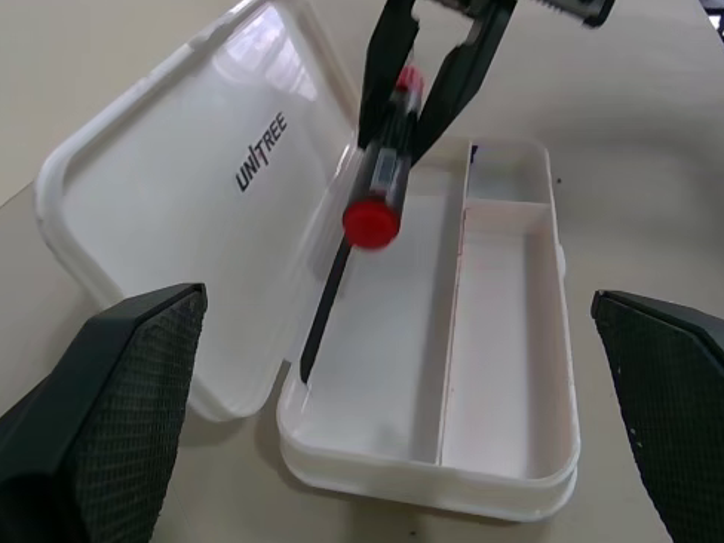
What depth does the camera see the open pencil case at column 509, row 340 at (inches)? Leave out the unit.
7.7
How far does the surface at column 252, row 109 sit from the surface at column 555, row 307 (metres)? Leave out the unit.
0.131
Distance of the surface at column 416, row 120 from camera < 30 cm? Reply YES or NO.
YES
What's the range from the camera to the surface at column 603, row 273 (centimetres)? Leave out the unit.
22.4
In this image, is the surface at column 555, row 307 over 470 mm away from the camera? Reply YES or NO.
NO
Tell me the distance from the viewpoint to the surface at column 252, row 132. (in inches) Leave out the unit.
8.5
